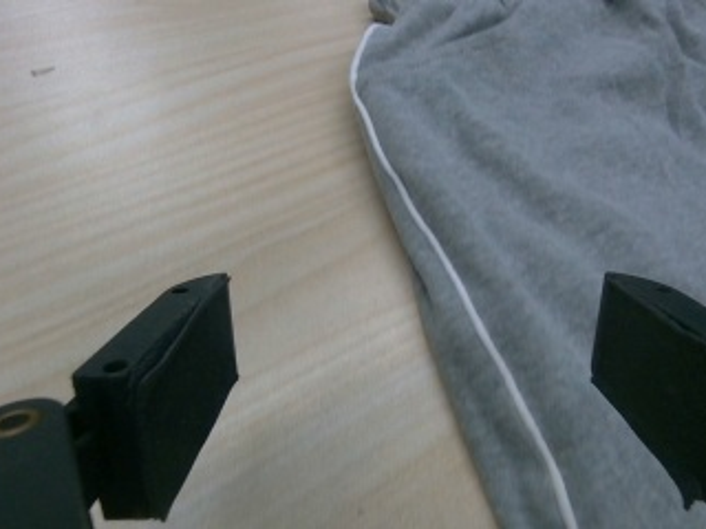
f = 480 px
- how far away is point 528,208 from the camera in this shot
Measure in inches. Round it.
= 7
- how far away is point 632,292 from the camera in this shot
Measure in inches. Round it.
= 3
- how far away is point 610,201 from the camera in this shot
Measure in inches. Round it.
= 7
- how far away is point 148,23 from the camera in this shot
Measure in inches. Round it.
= 9
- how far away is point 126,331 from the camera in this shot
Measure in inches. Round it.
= 3
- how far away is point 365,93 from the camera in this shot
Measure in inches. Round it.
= 8
